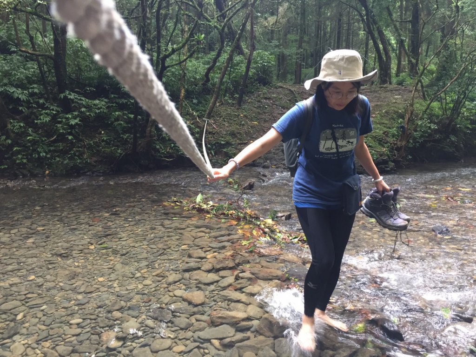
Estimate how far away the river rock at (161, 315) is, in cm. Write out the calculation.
Endpoints: (147, 312), (172, 316)
Actual size ≈ 22.4 cm
Size in pixels = √((172 − 147)² + (316 − 312)²) = 25 px
Focal length ≈ 310 px
Distance from the camera = focal length × actual size ÷ size in pixels = 310 × 22.4 ÷ 25 = 277.8 cm
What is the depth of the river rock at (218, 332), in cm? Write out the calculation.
Endpoints: (197, 336), (234, 329)
Actual size ≈ 32.2 cm
Size in pixels = √((234 − 197)² + (336 − 329)²) = 38 px
Distance from the camera = focal length × actual size ÷ size in pixels = 310 × 32.2 ÷ 38 = 262.7 cm
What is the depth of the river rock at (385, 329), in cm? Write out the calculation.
Endpoints: (372, 317), (403, 340)
Actual size ≈ 33.1 cm
Size in pixels = √((403 − 372)² + (340 − 317)²) = 39 px
Distance from the camera = focal length × actual size ÷ size in pixels = 310 × 33.1 ÷ 39 = 263.1 cm
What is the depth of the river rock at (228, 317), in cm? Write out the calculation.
Endpoints: (210, 318), (248, 315)
Actual size ≈ 34.1 cm
Size in pixels = √((248 − 210)² + (318 − 315)²) = 38 px
Distance from the camera = focal length × actual size ÷ size in pixels = 310 × 34.1 ÷ 38 = 278.2 cm
